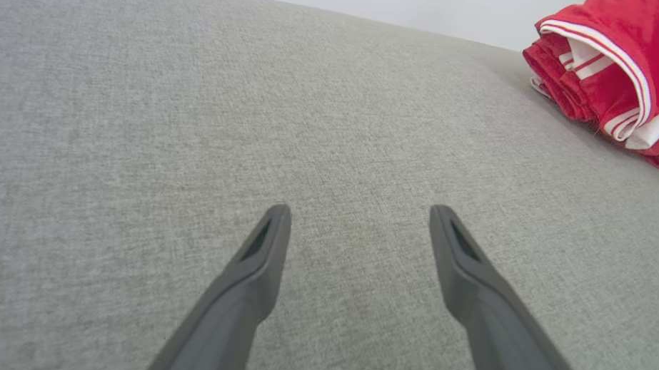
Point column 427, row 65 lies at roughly 286 mm from the camera.
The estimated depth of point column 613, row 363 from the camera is 140 mm.
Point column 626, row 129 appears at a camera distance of 263 mm.
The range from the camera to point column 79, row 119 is 140 mm.
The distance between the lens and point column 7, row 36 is 164 mm.
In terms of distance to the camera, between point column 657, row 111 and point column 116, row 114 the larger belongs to point column 657, row 111.
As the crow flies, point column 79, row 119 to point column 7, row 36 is 72 mm.
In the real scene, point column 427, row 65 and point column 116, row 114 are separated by 229 mm, point to point.
